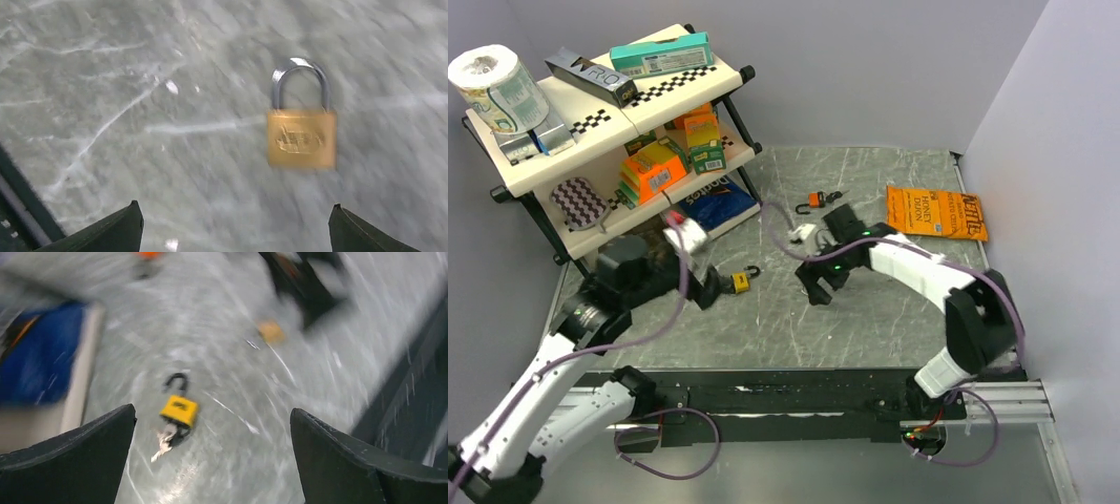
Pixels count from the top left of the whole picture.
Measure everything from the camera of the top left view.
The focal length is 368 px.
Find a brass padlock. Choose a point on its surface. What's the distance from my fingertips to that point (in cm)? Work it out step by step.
Where the fingertips would meet: pixel (233, 215), depth ≈ 14.9 cm
Brass padlock: pixel (301, 139), depth ≈ 20.4 cm
Ahead = object depth - fingertip depth = 20.4 - 14.9 = 5.5 cm
Right of the fingertips ≈ 3.5 cm
Down from the fingertips ≈ -3.5 cm
Distance = √(ahead² + right² + down²) = √(5.5² + 3.5² + (-3.5)²) = 7.4 cm
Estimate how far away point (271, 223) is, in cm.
23.0
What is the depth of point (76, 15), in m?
0.211
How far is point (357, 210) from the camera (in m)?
0.216
